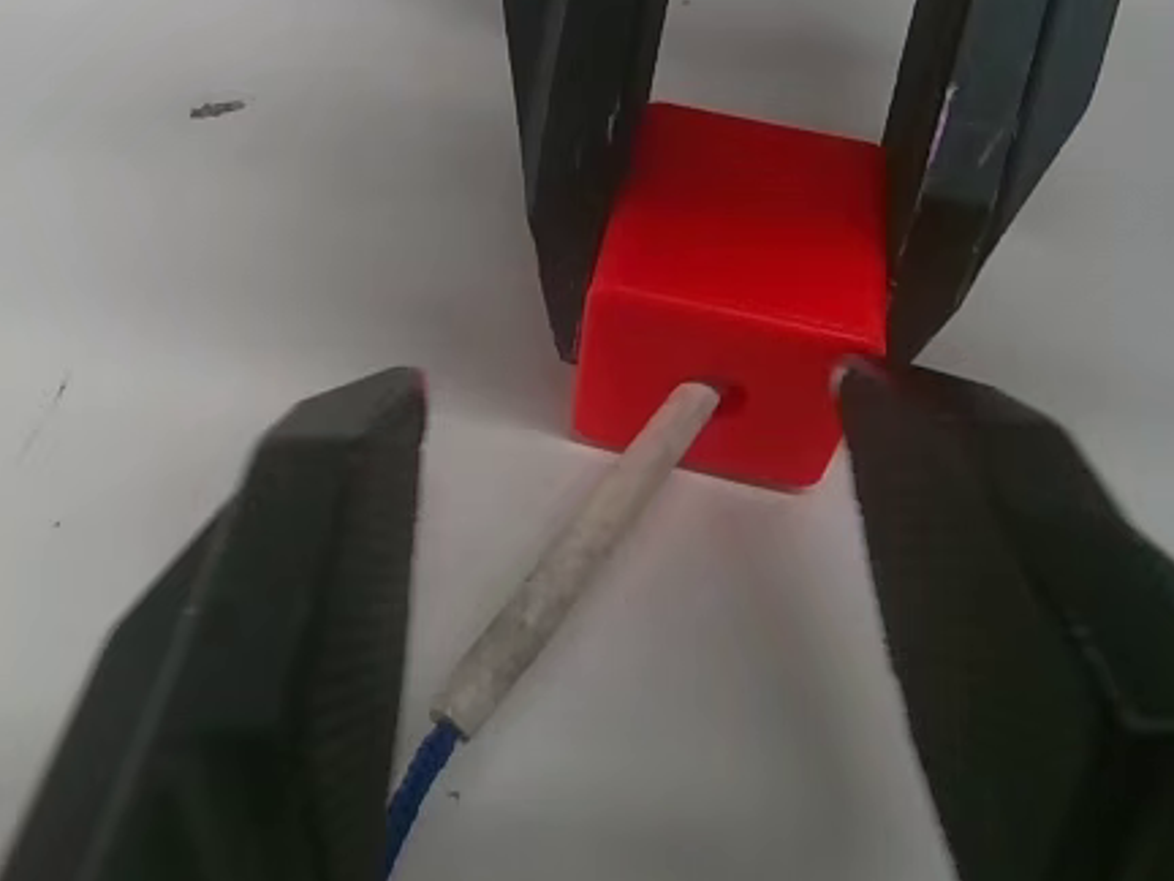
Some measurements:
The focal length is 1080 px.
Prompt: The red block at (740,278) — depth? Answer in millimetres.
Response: 104 mm.

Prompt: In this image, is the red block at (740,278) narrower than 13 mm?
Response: No.

